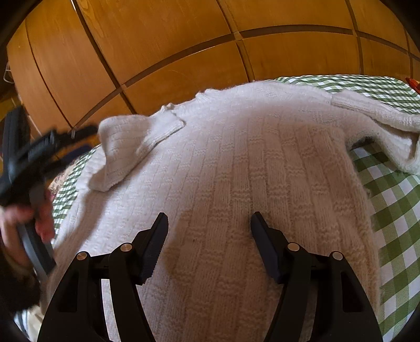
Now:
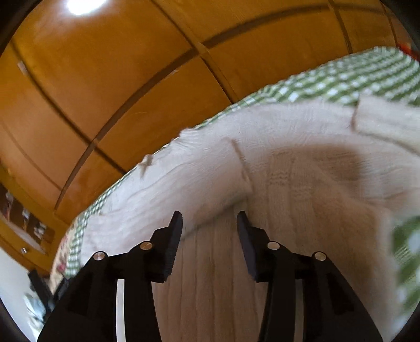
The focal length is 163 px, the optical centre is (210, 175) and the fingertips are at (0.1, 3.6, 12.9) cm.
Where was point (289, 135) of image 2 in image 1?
[285, 100]
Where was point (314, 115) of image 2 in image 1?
[306, 92]
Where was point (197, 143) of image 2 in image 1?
[217, 97]
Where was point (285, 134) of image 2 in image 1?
[284, 99]
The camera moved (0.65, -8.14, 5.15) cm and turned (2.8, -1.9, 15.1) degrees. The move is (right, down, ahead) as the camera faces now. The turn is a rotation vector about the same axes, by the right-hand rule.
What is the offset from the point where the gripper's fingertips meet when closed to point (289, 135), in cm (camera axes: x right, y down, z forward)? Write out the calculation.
Match in image 1: (285, 100)
Lens distortion: too large to triangulate
Depth ≈ 15.2 cm
Right of the camera ≈ 8.3 cm
Down from the camera ≈ -4.2 cm
From the fingertips = (right, down, depth) − fingertips = (8.3, -4.2, 15.2) − (0.1, 3.6, 12.9) = (8.2, -7.8, 2.3) cm
Between the fingers? no
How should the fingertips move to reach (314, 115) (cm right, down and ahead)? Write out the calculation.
Match in image 1: (306, 92)
Lens distortion: too large to triangulate
Depth ≈ 14.5 cm
Right of the camera ≈ 11.6 cm
Down from the camera ≈ -6.7 cm
From the fingertips = (right, down, depth) − fingertips = (11.6, -6.7, 14.5) − (0.1, 3.6, 12.9) = (11.5, -10.3, 1.6) cm
Between the fingers? no
